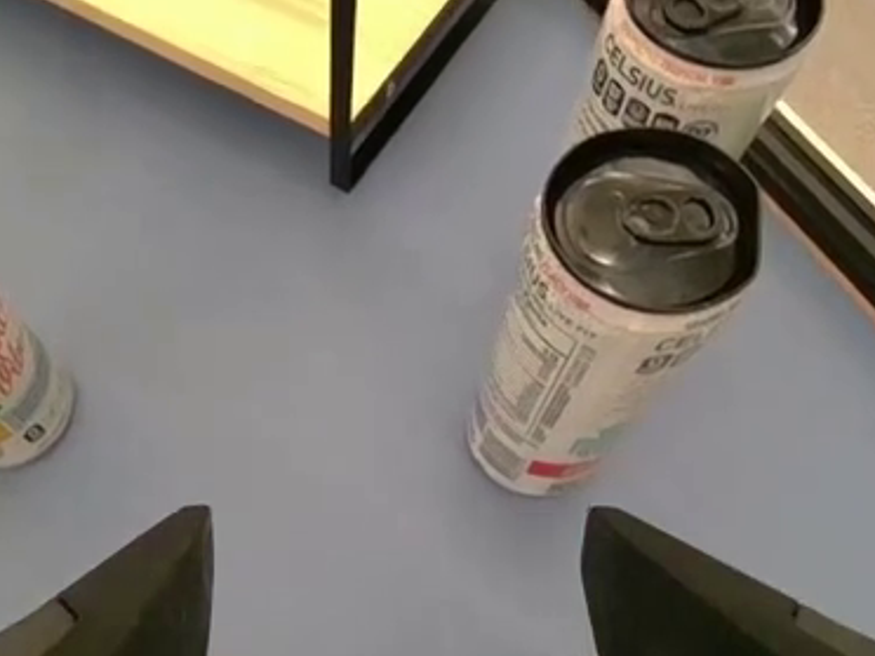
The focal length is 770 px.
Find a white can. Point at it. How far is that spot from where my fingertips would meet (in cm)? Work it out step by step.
Where the fingertips would meet: at (409, 540), depth ~ 10.9 cm
White can: at (699, 45), depth ~ 20.9 cm
Ahead = object depth - fingertip depth = 20.9 - 10.9 = 10.0 cm
Right of the fingertips ~ 8.9 cm
Down from the fingertips ~ -11.8 cm
Total distance = sqrt(ahead**2 + right**2 + down**2) = sqrt(10.0**2 + 8.9**2 + (-11.8)**2) = 17.8 cm
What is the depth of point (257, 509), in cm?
32.0
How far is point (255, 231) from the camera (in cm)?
37.1
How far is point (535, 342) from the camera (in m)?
0.210
